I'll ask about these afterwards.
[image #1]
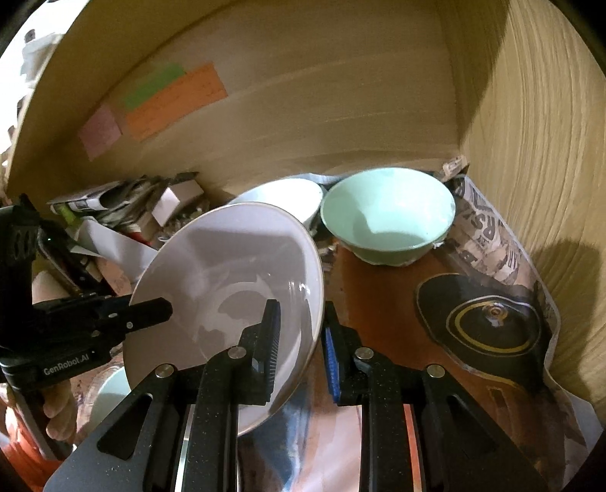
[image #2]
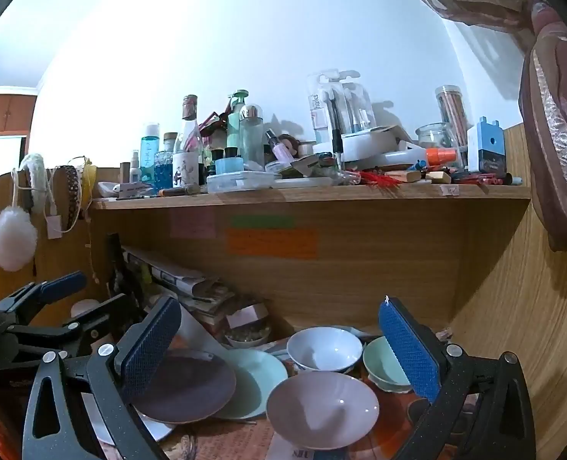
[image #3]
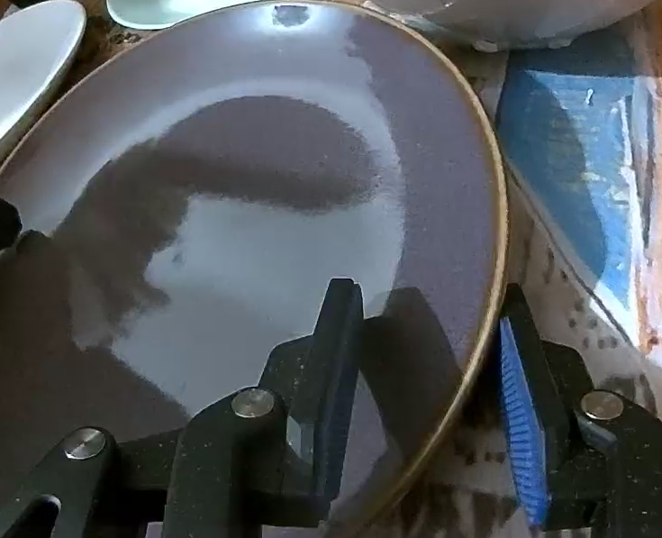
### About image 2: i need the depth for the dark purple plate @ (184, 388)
0.316 metres.

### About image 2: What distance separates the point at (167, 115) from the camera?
0.550 metres.

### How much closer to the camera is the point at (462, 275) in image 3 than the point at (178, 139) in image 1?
0.211 metres.

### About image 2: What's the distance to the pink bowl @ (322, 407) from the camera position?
0.300 metres.

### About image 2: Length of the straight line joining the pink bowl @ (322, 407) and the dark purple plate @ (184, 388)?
0.236 metres.

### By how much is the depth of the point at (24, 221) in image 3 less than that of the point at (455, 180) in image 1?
0.091 metres.

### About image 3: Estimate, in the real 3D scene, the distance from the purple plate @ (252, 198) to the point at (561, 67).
0.109 metres.

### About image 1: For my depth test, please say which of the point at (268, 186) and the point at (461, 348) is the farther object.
The point at (268, 186).

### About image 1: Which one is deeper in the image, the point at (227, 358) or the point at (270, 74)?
The point at (270, 74).

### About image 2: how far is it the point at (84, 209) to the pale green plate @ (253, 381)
0.478 metres.

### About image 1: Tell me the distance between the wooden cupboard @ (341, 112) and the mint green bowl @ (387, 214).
0.151 metres.

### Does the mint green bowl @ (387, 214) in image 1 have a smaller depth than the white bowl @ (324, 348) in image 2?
Yes.

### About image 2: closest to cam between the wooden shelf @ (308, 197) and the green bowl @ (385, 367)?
The wooden shelf.

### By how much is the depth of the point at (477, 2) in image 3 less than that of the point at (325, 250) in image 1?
0.153 metres.

